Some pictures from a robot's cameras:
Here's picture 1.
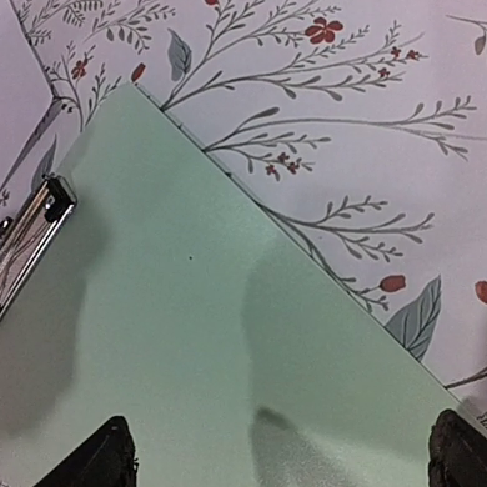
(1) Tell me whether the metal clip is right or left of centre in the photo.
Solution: left
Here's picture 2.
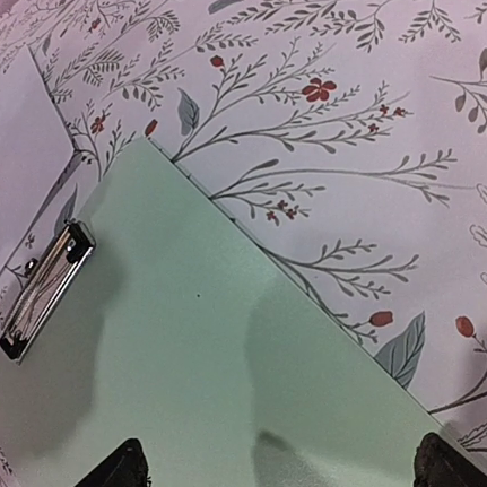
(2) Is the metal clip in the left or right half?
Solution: left
